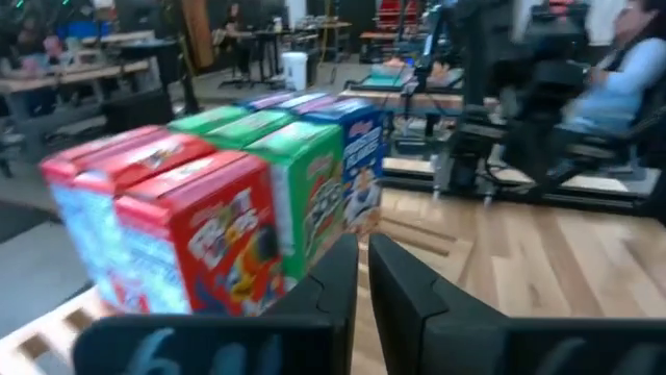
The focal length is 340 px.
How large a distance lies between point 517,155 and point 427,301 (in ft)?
1.281

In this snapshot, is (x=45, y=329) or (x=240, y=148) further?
(x=45, y=329)

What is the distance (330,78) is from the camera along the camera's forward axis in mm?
5397

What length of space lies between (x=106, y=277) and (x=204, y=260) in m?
0.091

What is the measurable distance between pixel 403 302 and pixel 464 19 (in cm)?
71.1

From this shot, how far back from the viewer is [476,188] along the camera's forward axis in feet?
2.421

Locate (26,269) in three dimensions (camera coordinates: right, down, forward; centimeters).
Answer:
(-171.7, 43.5, 185.4)

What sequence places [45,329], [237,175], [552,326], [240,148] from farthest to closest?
[45,329]
[240,148]
[237,175]
[552,326]

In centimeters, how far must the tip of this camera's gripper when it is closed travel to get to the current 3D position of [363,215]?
20.7

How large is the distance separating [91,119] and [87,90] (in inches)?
11.44

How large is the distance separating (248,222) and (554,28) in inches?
17.12

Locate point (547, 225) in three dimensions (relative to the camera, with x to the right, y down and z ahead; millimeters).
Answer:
(405, 66, 638)

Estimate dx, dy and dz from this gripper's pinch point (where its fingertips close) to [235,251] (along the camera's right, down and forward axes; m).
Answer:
(-0.065, 0.014, 0.074)

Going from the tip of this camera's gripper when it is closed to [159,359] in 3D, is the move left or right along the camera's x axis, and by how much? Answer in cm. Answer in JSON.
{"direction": "left", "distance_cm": 2.9}

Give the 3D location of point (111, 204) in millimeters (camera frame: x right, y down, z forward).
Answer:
(-110, 7, 164)

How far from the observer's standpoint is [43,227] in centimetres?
222.2

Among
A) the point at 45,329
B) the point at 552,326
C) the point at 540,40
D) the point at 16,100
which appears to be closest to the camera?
the point at 552,326

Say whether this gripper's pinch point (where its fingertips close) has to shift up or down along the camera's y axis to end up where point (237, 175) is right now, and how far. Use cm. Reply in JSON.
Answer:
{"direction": "up", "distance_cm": 2.7}

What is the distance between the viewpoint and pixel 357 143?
282 mm

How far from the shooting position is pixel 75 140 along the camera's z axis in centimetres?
314.3

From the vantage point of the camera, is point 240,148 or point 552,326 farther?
point 240,148

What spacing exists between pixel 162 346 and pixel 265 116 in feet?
0.807

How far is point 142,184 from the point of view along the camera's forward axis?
16.5 centimetres

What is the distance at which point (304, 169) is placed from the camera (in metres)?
0.211

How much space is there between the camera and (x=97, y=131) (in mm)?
3224

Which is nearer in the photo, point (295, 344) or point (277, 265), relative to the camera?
point (295, 344)

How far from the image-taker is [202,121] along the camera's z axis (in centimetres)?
26.0
